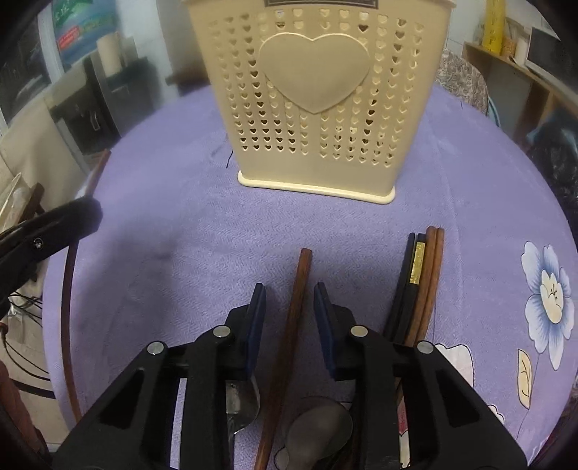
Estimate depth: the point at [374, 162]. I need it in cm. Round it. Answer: 14 centimetres, roughly.
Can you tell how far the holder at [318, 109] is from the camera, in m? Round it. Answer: I'd say 0.11 metres.
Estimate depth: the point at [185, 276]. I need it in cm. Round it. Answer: Roughly 14 centimetres from the viewpoint.
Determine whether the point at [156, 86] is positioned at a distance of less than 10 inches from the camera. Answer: no
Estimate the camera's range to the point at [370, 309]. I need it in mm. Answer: Maybe 120 millimetres.
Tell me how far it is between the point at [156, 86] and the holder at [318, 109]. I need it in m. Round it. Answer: About 0.96 metres.
